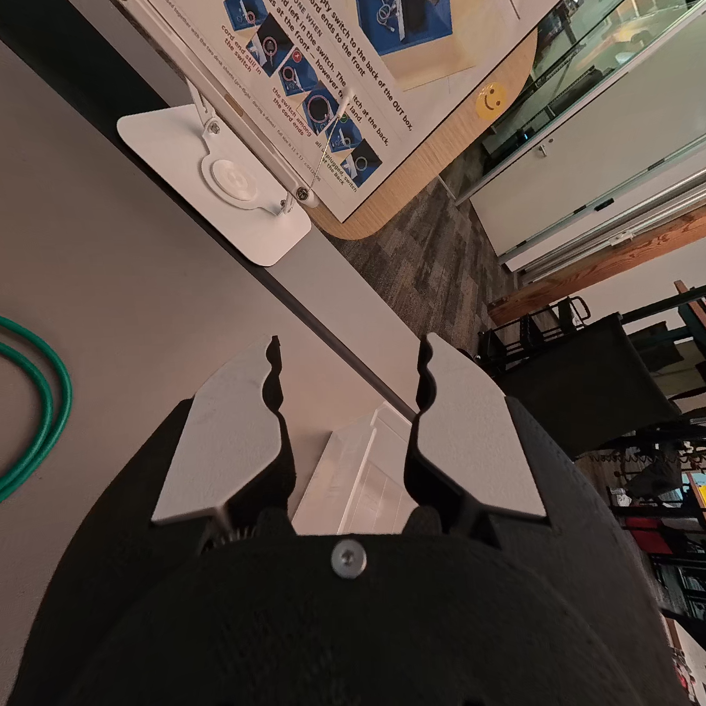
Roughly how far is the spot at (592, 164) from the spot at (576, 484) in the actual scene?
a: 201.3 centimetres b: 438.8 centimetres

b: 438.8 centimetres

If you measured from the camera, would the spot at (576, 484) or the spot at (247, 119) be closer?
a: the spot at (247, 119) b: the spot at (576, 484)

b: the spot at (576, 484)

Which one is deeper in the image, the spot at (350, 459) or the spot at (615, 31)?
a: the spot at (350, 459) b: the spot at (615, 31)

b: the spot at (615, 31)

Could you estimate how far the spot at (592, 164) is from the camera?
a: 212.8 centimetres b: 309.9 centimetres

b: 309.9 centimetres

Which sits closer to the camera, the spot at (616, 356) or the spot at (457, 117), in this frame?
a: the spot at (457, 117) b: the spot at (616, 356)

a: the spot at (457, 117)

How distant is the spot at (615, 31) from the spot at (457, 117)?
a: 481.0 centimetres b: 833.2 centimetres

a: 481.0 centimetres

